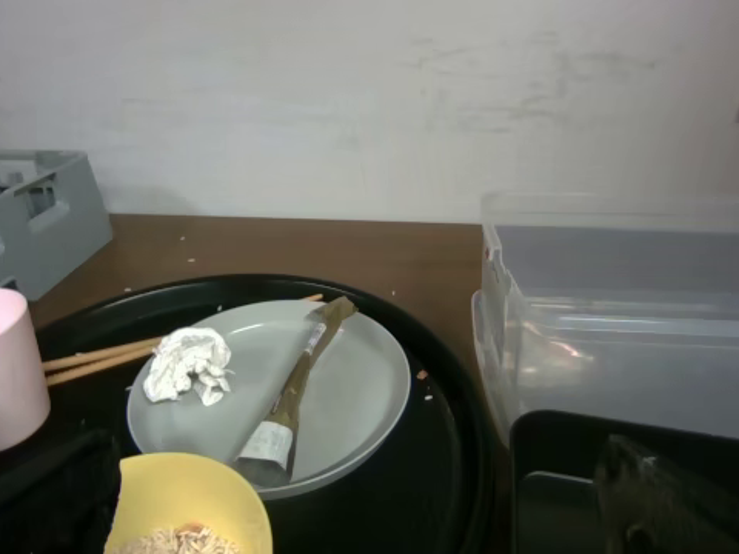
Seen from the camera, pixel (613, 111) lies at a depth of 555 millimeters.
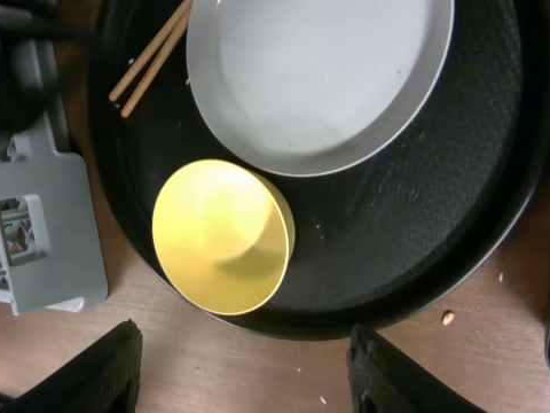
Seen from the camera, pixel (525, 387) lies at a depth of 260 millimeters.
